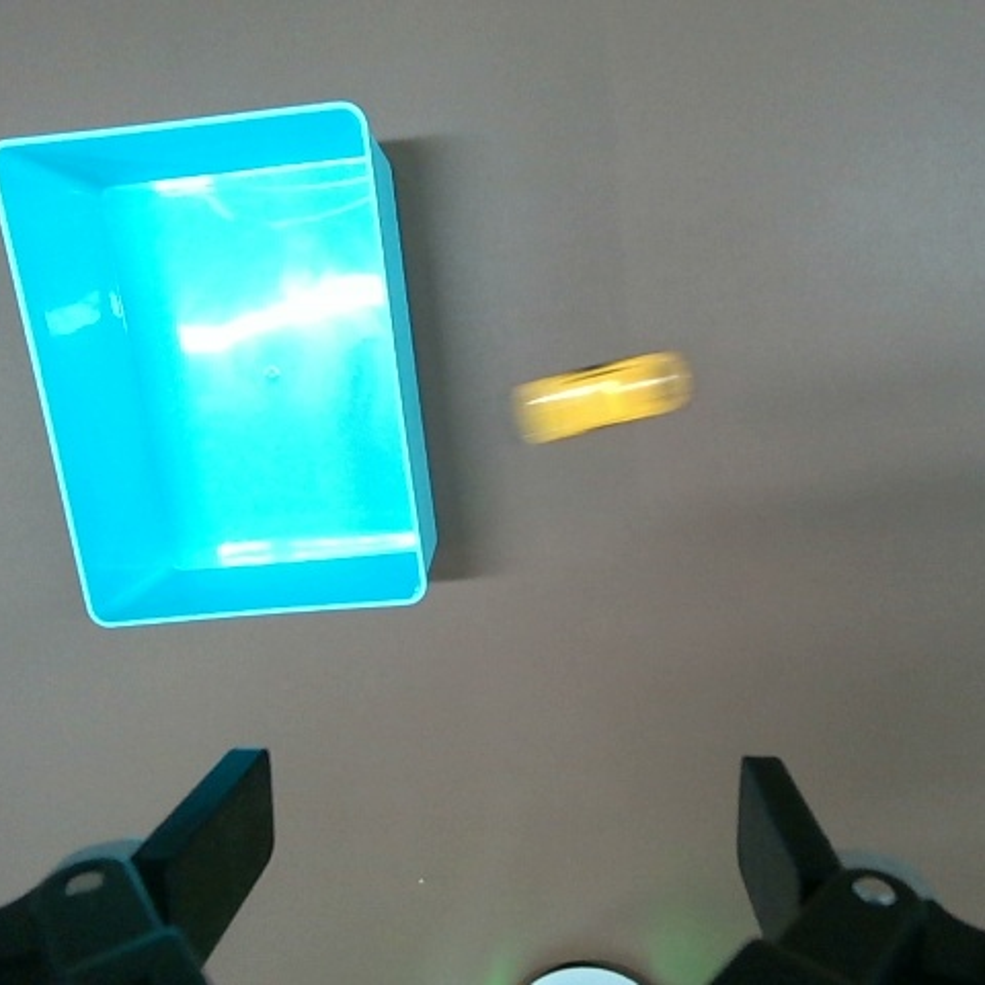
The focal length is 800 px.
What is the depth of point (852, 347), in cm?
59.5
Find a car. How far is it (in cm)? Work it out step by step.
Location: (565, 405)
Edges: (515, 417), (691, 375)
Span in pixels = √((691 − 515)² + (417 − 375)²) = 181 px
True span ≈ 13.7 cm
Depth = focal length × true span ÷ span in pixels = 800 × 13.7 ÷ 181 = 60.6 cm
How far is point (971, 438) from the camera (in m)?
0.606
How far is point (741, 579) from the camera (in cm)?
63.4
